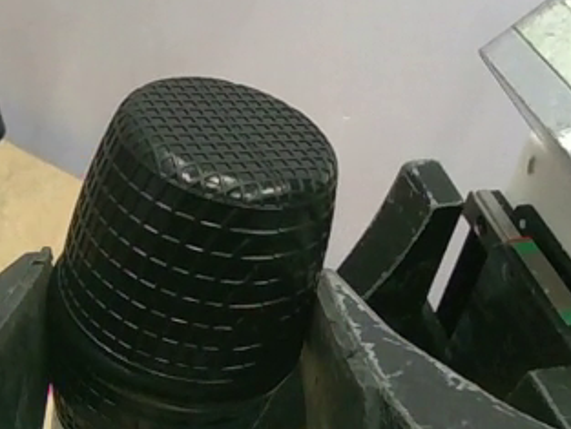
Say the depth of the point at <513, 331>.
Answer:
That's 208 millimeters.
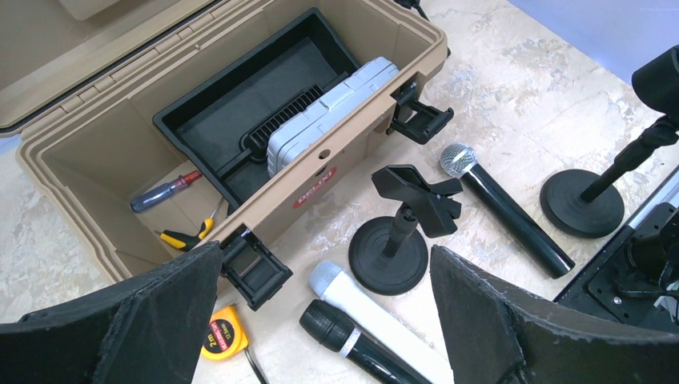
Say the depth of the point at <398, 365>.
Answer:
That's 405 millimeters.
